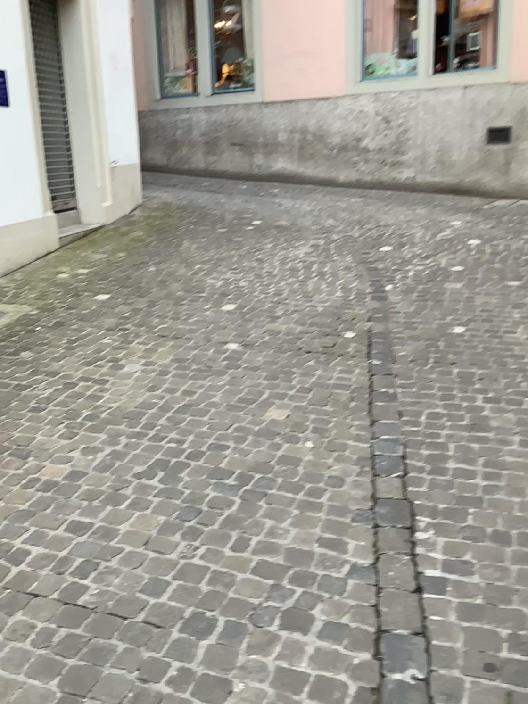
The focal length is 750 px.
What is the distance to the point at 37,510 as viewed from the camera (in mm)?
2743

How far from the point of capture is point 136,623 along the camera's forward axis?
2.17 meters

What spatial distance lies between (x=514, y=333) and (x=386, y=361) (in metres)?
0.85

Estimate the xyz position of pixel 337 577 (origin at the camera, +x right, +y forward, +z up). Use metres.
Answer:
(0.23, 2.39, -0.72)

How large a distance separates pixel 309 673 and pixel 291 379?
2.06m

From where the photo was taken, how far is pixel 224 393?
12.3ft

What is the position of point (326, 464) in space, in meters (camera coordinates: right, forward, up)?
(0.26, 3.08, -0.46)

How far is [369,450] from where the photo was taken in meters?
3.20

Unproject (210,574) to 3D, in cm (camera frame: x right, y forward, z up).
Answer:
(-17, 240, -71)

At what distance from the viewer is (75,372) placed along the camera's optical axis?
4.05m

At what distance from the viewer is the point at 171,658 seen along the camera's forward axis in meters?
2.04

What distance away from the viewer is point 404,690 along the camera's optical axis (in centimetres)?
194

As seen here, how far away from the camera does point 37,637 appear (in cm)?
211

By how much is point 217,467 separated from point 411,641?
116 centimetres

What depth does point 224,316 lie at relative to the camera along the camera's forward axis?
4975 millimetres

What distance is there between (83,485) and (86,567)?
0.53 m

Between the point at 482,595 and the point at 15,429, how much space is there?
2136mm
